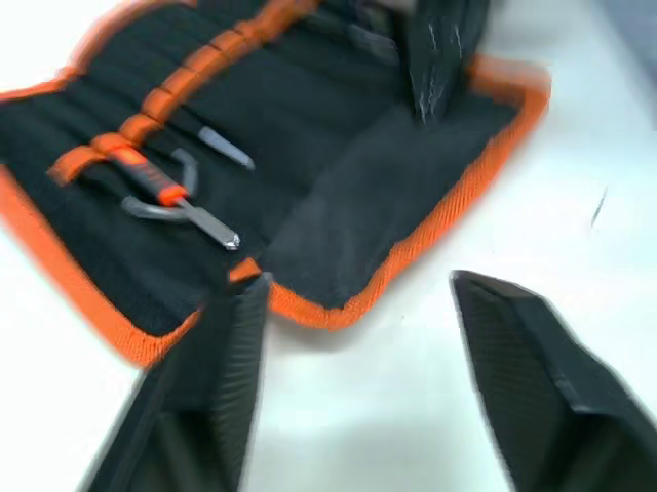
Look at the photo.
> Can you tell how far point 190,23 is from the camera? Report lengths in inches. Leave out the unit.
8.7
> Can you tell how far point 83,140 is from the camera? Report lengths in inches. Leave out the unit.
7.4
> Can you tell how far point 431,107 is from the camera? Report lengths in inches. Leave out the unit.
6.4
> Can you tell how far point 348,239 is from the camera? Report lengths in inches. Leave out the unit.
5.5
> Can you tell how far point 263,181 is from the camera? Report lengths in inches. Leave out the unit.
6.6
